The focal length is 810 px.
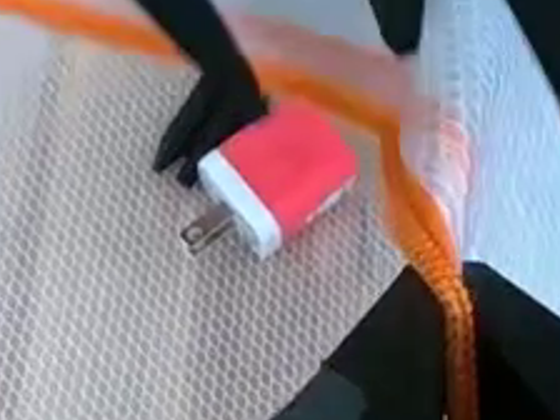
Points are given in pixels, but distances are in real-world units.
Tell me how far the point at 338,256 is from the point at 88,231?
8.1cm

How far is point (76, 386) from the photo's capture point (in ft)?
0.85

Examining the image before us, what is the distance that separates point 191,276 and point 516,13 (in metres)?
0.13

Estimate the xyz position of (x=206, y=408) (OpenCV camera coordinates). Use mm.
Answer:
(-22, 60, 257)

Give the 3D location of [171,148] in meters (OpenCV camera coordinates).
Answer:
(-0.035, -0.021, 0.273)

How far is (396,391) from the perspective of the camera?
7.0cm

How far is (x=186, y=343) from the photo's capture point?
0.859 ft

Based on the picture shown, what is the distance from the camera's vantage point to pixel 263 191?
8.45 inches

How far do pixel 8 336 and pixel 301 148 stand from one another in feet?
0.37

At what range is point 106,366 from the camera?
10.25 inches

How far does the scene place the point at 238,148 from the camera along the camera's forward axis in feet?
0.71

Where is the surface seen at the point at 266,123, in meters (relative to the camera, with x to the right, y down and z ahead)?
(-0.003, -0.023, 0.217)

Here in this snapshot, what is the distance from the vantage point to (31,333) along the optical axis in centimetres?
26.3

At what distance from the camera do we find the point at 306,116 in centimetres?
21.8

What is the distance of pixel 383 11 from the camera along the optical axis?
15.5 centimetres

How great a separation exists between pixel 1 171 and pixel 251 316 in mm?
96
